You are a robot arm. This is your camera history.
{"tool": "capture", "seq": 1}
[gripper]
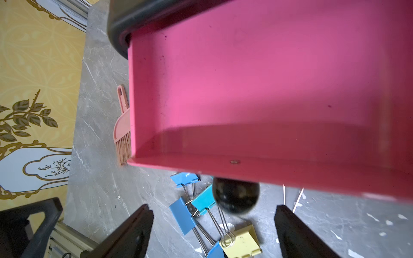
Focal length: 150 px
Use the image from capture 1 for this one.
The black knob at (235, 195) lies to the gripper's right.
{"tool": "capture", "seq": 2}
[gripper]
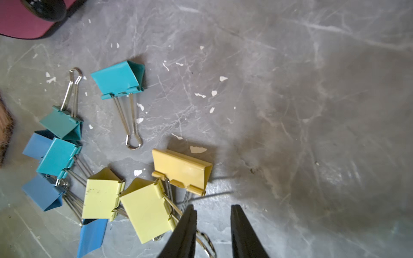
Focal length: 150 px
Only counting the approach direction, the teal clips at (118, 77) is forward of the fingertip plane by 8 cm.
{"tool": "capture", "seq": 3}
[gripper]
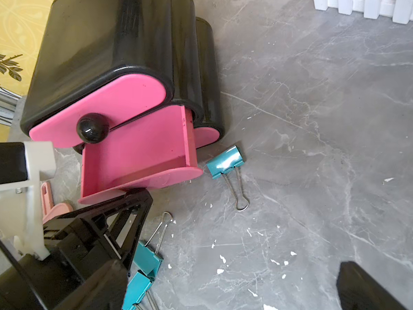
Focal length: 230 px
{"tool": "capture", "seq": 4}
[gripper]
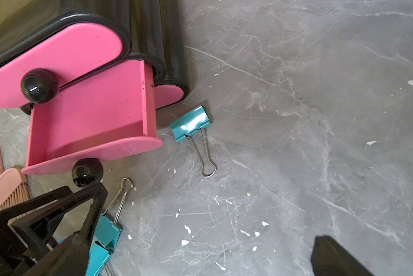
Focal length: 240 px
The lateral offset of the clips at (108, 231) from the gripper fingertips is 12 cm left.
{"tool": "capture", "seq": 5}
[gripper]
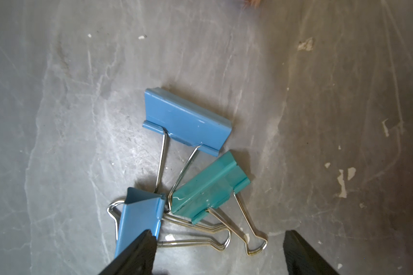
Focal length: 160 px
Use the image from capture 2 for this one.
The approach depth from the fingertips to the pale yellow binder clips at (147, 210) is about 2 cm.
